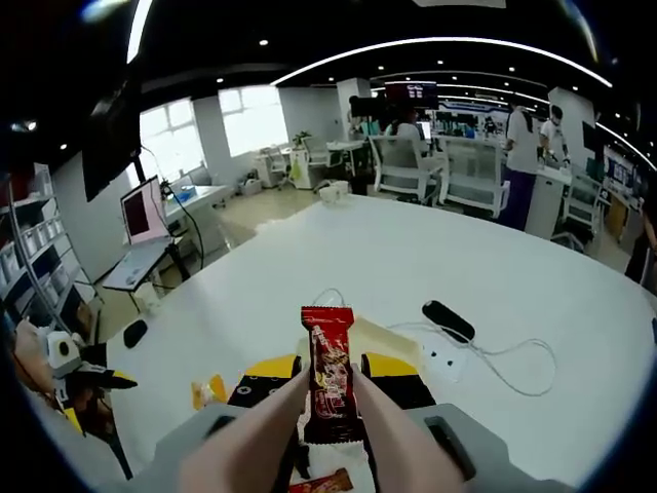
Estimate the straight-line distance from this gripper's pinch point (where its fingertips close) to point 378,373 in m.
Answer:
0.04

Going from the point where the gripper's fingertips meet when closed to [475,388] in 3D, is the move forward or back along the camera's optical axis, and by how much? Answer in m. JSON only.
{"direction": "forward", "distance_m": 0.105}

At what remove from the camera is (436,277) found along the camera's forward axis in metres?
0.46

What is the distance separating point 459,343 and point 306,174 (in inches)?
148.93

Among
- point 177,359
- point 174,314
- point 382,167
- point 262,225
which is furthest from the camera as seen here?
point 262,225

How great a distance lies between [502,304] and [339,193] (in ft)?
2.46

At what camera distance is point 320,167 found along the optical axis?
143.96 inches

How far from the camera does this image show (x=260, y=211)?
3362mm

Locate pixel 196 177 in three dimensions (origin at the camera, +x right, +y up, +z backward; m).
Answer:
(-2.875, 1.636, -3.733)

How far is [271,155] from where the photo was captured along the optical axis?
4115 mm

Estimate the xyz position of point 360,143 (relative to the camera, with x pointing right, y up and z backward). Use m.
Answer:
(0.508, 1.989, -3.503)

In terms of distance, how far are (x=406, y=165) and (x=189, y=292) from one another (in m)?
1.73

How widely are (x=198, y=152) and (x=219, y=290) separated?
4536 millimetres

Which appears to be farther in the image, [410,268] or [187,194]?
[187,194]

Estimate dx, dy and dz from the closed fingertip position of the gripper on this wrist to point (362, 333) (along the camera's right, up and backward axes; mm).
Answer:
(42, -82, -231)

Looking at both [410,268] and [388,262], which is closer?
[410,268]

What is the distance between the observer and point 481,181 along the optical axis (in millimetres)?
1231

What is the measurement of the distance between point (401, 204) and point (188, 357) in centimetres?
87.4

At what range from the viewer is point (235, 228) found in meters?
2.94

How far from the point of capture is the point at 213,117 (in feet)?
11.44

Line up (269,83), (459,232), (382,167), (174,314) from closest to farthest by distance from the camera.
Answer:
(174,314)
(459,232)
(382,167)
(269,83)

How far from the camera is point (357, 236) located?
66.9 cm

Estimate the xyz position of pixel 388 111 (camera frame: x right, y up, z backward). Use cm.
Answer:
(94.8, 241.7, -300.5)

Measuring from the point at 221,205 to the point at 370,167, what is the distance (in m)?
3.15

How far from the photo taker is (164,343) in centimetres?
38.0

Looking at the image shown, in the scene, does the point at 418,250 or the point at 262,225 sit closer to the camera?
the point at 418,250

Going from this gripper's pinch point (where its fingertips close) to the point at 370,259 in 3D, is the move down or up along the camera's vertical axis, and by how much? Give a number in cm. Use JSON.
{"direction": "up", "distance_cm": 4.2}
